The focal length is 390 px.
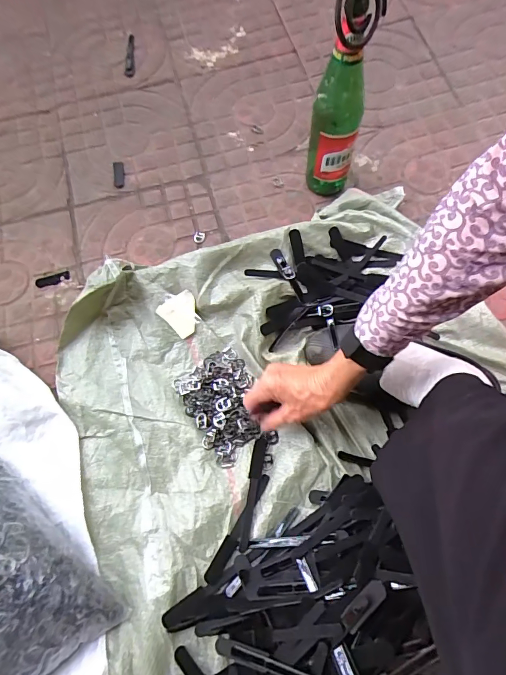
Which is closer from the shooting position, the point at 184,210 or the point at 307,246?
the point at 307,246

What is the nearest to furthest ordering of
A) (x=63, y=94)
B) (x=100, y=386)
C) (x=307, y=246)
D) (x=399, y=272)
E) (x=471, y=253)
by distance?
(x=471, y=253)
(x=399, y=272)
(x=100, y=386)
(x=307, y=246)
(x=63, y=94)

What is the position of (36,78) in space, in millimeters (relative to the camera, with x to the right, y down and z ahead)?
(-426, -509, 768)

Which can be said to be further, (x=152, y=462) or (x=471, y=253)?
(x=152, y=462)

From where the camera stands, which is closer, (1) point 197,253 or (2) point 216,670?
(2) point 216,670

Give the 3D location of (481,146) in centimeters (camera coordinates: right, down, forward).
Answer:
(41.6, -34.7, 71.1)

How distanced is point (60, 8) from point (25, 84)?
0.194 metres

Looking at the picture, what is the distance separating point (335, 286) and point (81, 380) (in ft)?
1.260

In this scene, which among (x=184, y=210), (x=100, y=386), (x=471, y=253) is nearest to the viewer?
(x=471, y=253)

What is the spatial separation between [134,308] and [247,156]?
1.126 feet

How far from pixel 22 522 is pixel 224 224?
0.504m

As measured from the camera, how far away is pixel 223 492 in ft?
1.660

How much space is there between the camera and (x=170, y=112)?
28.75 inches

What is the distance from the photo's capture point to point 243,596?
1.483 ft

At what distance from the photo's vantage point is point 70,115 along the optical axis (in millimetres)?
723

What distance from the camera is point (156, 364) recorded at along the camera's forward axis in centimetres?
57.6

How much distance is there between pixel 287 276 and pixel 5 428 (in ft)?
1.463

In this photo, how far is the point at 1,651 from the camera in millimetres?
384

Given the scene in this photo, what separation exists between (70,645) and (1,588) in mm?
98

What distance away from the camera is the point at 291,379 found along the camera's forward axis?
1.476ft

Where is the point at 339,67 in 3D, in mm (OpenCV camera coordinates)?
(107, -334, 484)

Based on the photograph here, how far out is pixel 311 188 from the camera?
0.676m

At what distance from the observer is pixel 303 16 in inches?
30.97
